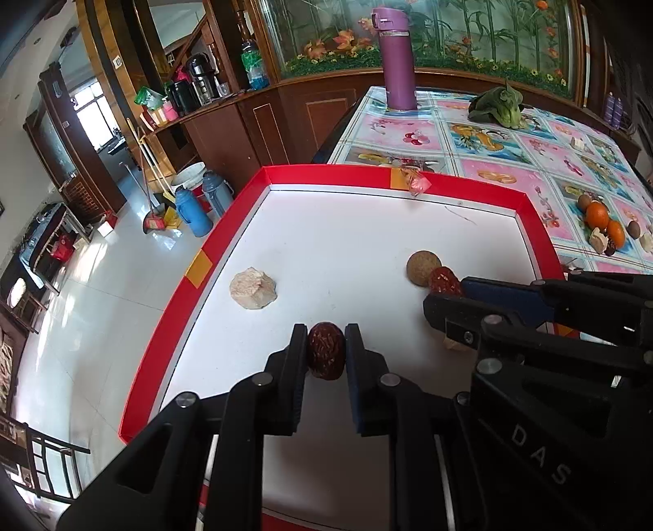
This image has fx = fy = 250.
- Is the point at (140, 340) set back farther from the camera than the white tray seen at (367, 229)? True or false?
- true
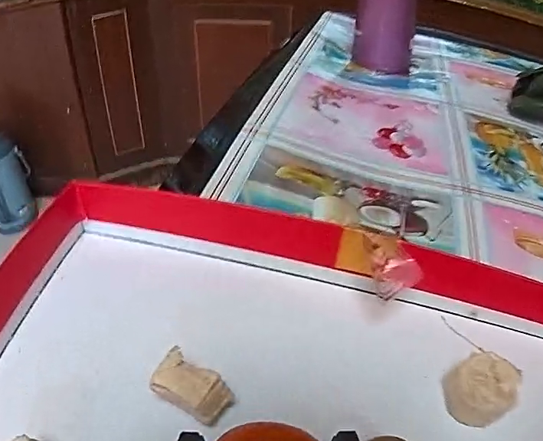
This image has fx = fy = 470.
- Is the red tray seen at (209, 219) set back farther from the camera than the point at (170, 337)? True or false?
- true
